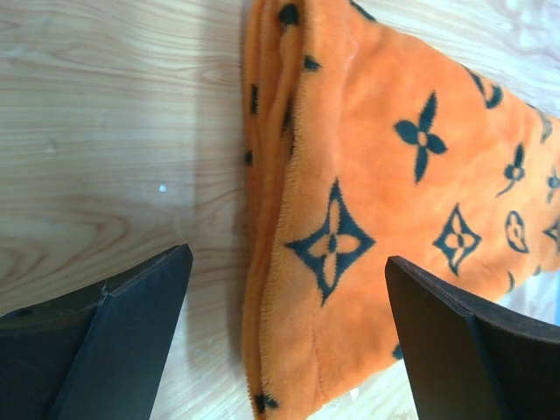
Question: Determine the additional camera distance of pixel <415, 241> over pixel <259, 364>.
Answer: 0.078 m

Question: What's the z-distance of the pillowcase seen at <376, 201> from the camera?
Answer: 0.193 m

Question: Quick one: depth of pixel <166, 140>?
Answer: 0.142 m

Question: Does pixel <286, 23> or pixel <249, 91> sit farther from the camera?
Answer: pixel <249, 91>

